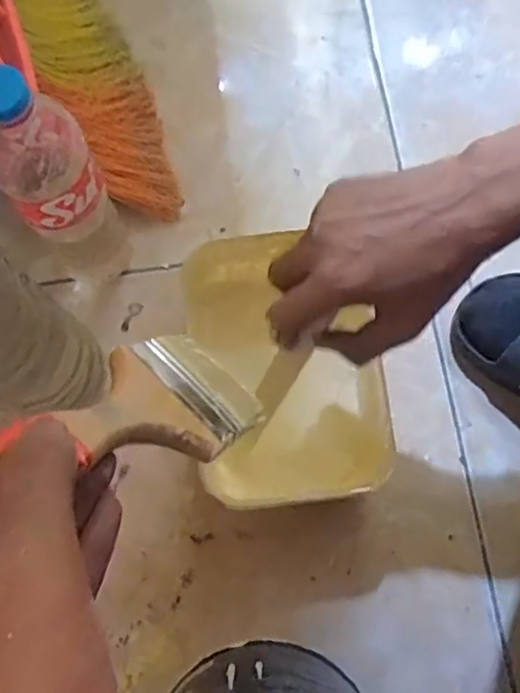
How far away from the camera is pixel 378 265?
0.33m

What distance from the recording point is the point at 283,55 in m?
0.61

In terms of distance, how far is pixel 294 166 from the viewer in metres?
0.57

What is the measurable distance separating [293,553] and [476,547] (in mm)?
145

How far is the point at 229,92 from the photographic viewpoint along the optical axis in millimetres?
591

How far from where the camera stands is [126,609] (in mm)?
475

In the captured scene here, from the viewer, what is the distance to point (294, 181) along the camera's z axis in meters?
0.57

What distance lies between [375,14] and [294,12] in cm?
8.0

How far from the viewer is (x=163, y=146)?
57.0 centimetres

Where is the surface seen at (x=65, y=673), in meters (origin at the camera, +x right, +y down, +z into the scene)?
(-0.042, 0.070, 0.131)

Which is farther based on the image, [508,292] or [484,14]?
[484,14]

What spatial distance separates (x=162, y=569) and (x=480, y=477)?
0.27m

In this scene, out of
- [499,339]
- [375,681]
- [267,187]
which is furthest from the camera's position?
[267,187]

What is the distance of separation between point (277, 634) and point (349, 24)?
22.33 inches

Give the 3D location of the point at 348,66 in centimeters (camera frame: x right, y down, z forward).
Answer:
(8.6, -27.4, 60.9)

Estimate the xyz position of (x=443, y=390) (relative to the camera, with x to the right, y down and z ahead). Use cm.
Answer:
(15.7, 3.7, 53.2)

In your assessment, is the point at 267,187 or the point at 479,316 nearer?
the point at 479,316

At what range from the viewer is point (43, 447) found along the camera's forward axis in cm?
17.0

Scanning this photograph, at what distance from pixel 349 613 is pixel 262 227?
1.085 feet

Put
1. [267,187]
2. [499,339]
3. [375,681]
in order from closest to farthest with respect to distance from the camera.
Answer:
[375,681], [499,339], [267,187]

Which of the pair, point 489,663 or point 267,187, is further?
point 267,187

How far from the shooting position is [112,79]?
574mm

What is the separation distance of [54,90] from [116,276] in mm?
165
